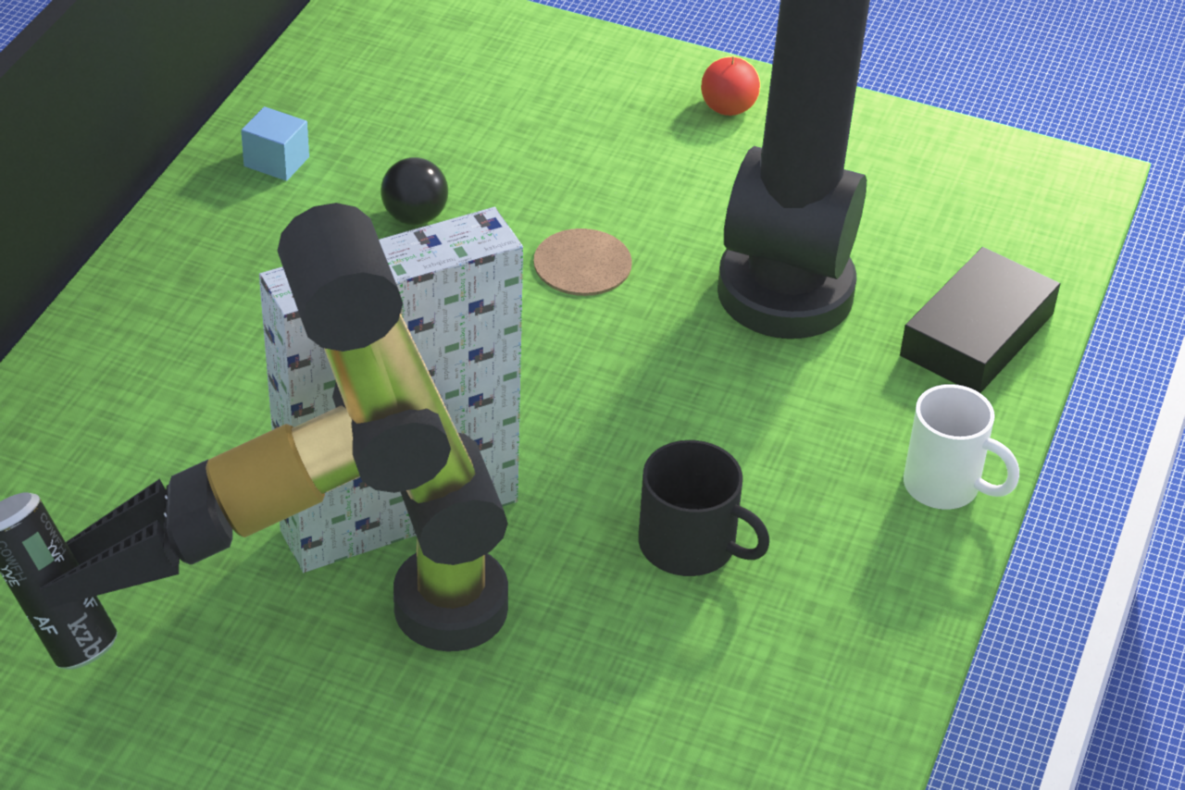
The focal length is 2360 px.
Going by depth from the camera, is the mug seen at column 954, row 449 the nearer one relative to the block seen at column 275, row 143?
Yep
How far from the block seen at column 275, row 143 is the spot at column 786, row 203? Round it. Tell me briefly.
Estimated: 0.5 metres.
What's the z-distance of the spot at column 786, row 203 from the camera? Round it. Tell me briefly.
2.2 metres or so.
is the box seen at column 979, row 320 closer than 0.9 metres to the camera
Nope
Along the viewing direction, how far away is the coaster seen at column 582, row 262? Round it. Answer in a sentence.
The depth is 2.3 metres.
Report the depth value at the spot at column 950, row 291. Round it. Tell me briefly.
About 2.2 metres from the camera.
